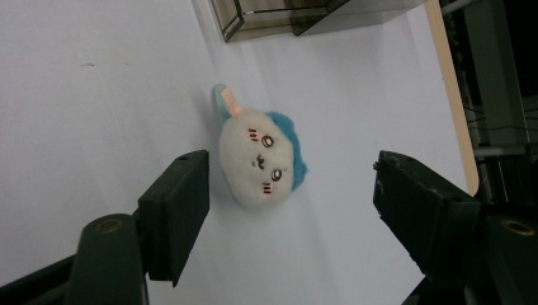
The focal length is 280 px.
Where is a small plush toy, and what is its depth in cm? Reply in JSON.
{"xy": [264, 167], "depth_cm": 16.1}
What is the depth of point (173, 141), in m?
0.169
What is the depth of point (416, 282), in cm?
29.6
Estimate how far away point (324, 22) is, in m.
0.209
